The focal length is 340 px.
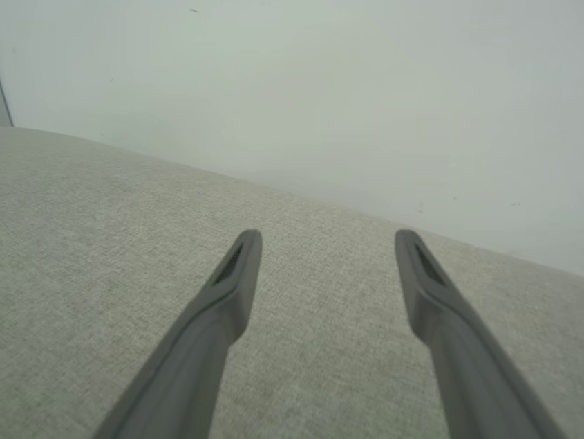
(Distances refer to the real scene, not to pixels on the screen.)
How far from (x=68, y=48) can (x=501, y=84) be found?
2.617 ft

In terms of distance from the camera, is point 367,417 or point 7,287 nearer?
point 367,417

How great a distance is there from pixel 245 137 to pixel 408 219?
29.0 centimetres

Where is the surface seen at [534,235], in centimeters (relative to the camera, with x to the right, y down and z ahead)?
(29.9, 2.0, 38.2)

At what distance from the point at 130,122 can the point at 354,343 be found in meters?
0.69

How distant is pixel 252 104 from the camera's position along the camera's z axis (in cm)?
52.6

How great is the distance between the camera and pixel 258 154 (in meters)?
0.56

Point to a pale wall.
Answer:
[368,78]

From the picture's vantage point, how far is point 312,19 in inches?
16.91

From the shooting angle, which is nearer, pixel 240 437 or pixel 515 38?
pixel 240 437

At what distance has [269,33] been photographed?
0.47m

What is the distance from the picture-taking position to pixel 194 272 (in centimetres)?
19.7

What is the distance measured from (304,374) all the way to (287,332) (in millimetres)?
24

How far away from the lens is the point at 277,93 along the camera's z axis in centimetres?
49.6

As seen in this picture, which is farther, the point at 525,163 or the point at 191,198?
the point at 525,163

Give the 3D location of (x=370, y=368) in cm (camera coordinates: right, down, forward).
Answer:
(3.3, 6.3, 14.0)

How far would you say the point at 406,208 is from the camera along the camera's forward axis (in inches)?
17.94

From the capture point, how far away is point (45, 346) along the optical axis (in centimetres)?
14.8
